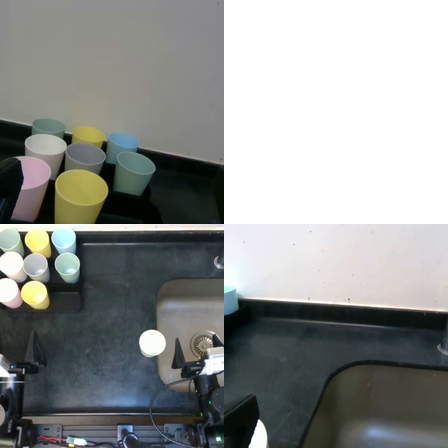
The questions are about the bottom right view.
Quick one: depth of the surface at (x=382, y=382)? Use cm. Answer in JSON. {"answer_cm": 35.3}
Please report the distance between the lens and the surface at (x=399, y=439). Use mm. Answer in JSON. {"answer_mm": 256}
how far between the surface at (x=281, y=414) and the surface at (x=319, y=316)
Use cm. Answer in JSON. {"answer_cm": 28.6}
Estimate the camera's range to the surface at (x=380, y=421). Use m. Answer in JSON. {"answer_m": 0.287}
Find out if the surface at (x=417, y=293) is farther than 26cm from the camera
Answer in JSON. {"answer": true}
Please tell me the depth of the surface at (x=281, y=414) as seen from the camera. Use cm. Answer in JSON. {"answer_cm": 28.3}
